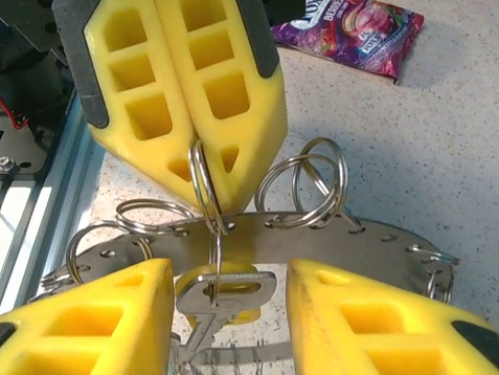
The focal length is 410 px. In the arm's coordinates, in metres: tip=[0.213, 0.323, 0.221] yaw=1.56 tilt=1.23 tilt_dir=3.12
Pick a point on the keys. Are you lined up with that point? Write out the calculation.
Keys: pixel (214, 294)
Going straight down, the gripper lands at: (229, 304)
Gap right in the picture: about -0.004 m
Gap up in the picture: about 0.003 m
Picture right, in the arm's axes = (cos(yaw), sin(yaw)) = (cos(1.56), sin(1.56)) = (0.011, 1.000)
Picture up, in the arm's axes = (-sin(yaw), cos(yaw)) = (-1.000, 0.011)
Move = gap right * picture right + gap up * picture up = -0.004 * (0.011, 1.000) + 0.003 * (-1.000, 0.011) = (-0.003, -0.004) m
Goal = tip + move = (0.213, 0.323) + (-0.003, -0.004) = (0.210, 0.319) m
Length of the move = sqrt((-0.003)^2 + (-0.004)^2) = 0.005 m
Lined up (within 0.02 m)? 0.005 < 0.02, so yes
